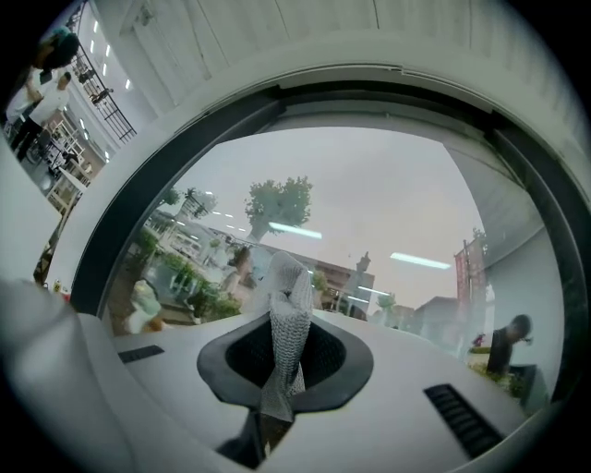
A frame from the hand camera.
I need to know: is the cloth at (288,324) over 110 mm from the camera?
no
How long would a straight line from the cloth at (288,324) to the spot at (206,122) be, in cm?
77.7 cm
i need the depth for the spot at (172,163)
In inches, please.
15.5 in
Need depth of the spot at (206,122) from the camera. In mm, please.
455 mm
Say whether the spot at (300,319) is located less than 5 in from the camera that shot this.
yes
